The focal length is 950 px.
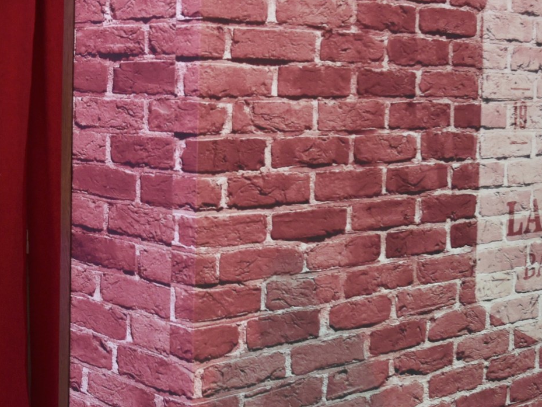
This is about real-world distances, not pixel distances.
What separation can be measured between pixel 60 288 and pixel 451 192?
1.24 m

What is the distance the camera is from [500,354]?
333cm

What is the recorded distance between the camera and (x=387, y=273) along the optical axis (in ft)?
9.44

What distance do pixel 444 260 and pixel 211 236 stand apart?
0.98 metres

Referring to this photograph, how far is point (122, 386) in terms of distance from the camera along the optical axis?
2592 millimetres

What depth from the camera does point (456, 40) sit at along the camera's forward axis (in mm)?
3021

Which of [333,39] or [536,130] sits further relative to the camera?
[536,130]

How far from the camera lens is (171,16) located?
2349 millimetres

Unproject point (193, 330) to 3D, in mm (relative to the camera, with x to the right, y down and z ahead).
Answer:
(-193, 312, 2373)

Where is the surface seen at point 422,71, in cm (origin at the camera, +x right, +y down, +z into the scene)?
(45, -40, 291)

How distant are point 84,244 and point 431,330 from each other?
1111 mm

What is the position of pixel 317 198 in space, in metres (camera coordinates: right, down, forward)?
(0.12, -0.02, 2.63)

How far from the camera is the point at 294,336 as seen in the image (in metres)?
2.62

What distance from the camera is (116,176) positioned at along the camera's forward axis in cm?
254

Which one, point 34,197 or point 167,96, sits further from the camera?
point 34,197

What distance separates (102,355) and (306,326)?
0.57m

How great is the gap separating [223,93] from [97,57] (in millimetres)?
439

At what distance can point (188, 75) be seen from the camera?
2.33m

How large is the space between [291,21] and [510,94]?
1.05 meters

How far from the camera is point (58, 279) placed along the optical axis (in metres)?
2.95

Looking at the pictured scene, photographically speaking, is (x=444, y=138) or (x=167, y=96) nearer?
(x=167, y=96)
